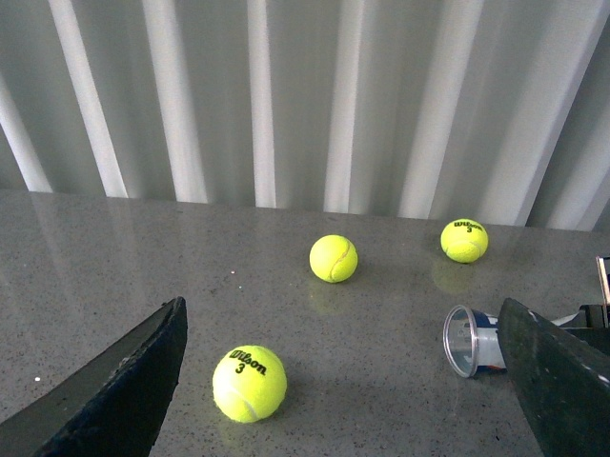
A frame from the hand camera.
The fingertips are 0.267 m off the table.
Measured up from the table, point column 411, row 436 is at 0.000 m.
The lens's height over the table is 0.337 m.
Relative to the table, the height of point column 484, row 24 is 0.328 m.
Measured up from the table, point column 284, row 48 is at 0.279 m.
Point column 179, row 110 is 0.177 m above the table.
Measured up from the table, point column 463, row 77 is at 0.257 m.
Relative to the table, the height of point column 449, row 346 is 0.018 m.
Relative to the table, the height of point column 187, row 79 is 0.227 m.
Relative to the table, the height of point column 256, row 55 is 0.268 m.
